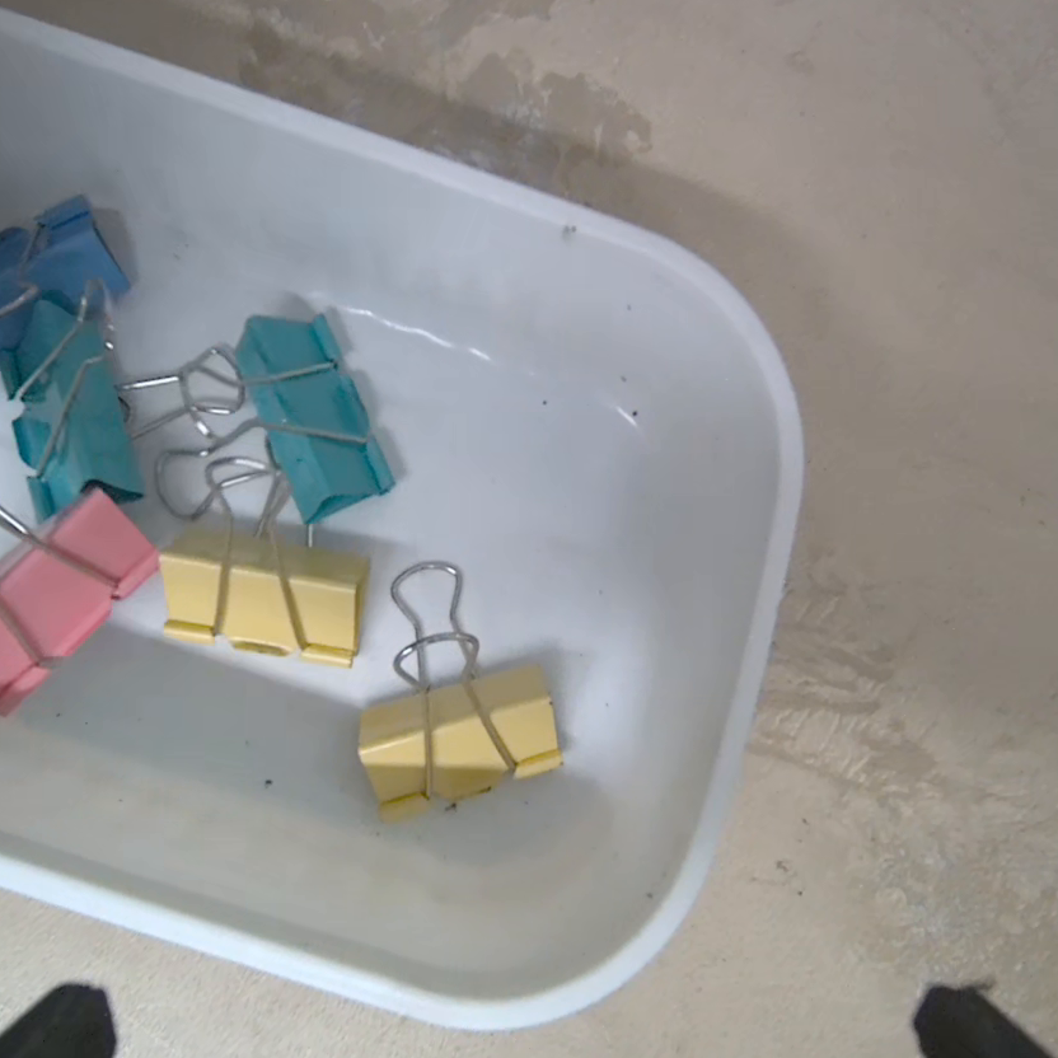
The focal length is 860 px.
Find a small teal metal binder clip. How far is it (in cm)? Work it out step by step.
Position in the image: (289, 355)
Edge pixels: (270, 317), (349, 504)
Size in pixels = sqrt((349 - 270)^2 + (504 - 317)^2) = 203 px
Physical size: about 5.8 cm
Distance from the camera = focal length * physical size / size in pixels = 860 * 5.8 / 203 = 24.6 cm
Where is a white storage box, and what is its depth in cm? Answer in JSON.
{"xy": [569, 370], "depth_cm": 25.4}
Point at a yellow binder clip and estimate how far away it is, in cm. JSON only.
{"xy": [449, 736], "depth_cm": 22.2}
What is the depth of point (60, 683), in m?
0.235
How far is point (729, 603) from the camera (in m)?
0.203
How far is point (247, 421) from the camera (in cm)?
24.9
